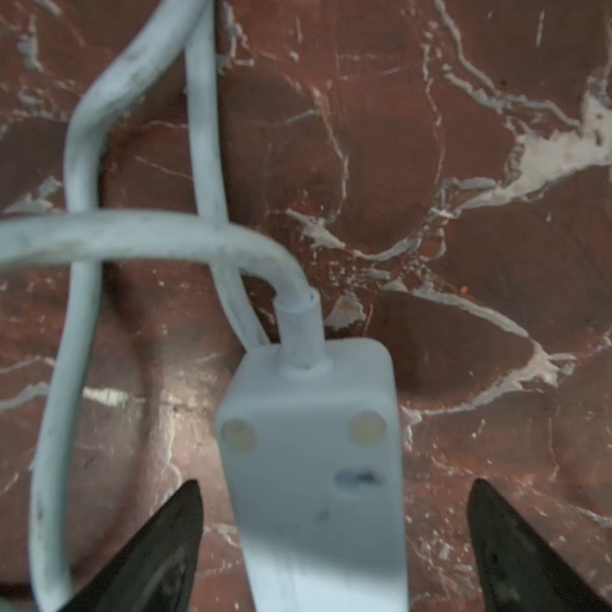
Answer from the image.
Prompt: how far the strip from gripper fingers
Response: about 0.020 metres

